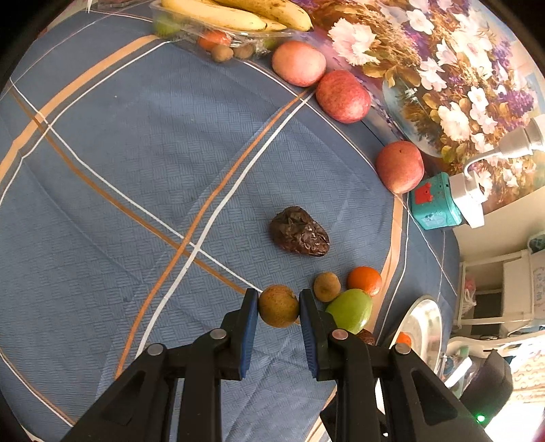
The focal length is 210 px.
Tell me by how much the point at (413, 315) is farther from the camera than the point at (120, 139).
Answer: approximately 0.138 meters
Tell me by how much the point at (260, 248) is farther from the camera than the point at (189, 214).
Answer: approximately 0.022 meters
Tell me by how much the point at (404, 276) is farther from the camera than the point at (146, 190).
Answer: approximately 0.120 meters
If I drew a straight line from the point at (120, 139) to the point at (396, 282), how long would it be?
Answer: approximately 0.340 meters
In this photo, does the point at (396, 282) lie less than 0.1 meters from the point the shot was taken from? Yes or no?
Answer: no
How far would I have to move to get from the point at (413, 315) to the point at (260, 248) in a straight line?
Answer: approximately 0.269 meters
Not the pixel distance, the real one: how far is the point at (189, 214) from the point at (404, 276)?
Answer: approximately 0.274 meters
